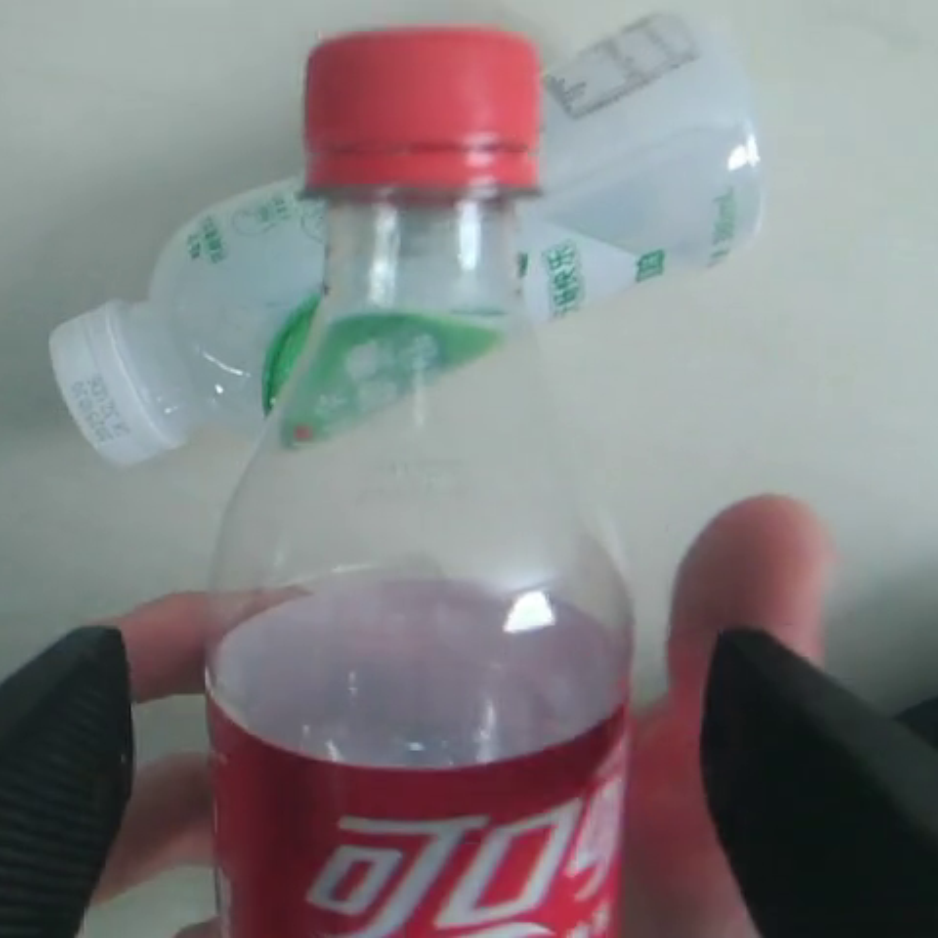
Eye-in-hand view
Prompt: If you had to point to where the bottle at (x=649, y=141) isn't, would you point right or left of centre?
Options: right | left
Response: left

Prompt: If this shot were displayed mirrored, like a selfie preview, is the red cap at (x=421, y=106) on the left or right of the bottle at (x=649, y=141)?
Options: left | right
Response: right

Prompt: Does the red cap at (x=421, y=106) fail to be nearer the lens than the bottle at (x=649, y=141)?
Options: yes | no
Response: no

